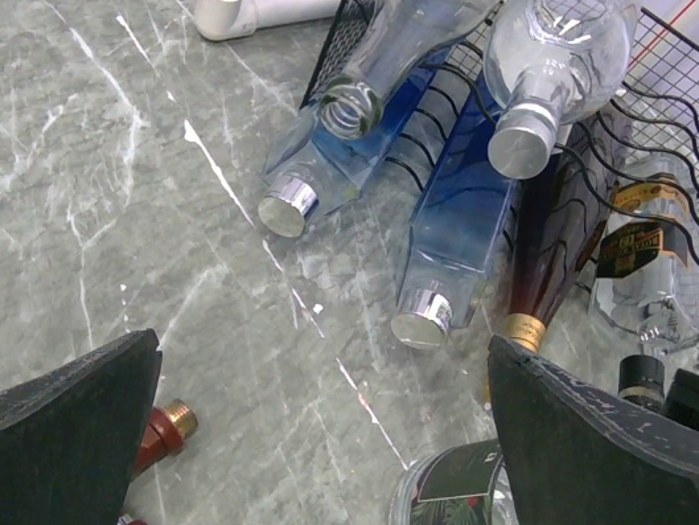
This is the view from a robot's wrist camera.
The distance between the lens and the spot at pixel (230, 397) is 34.6 cm.
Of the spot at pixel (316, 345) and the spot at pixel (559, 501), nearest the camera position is the spot at pixel (559, 501).
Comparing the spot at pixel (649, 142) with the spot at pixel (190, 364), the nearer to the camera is the spot at pixel (190, 364).
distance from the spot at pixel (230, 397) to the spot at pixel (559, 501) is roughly 27.3 cm
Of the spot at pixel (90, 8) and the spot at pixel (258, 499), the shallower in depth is the spot at pixel (258, 499).
